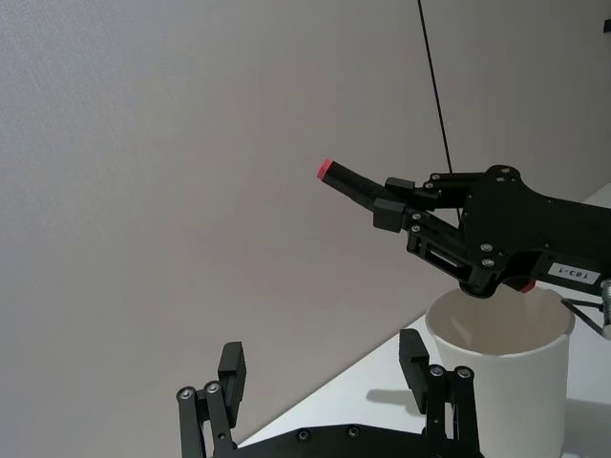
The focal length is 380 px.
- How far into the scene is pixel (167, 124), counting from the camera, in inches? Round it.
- It's about 11 in away.
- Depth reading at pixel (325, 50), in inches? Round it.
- About 14 in from the camera.
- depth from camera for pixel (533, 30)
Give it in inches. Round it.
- It's about 20 in away.
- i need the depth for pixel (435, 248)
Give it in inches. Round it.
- The depth is 8 in.
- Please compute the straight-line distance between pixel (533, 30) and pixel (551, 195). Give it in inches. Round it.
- That's roughly 9 in.
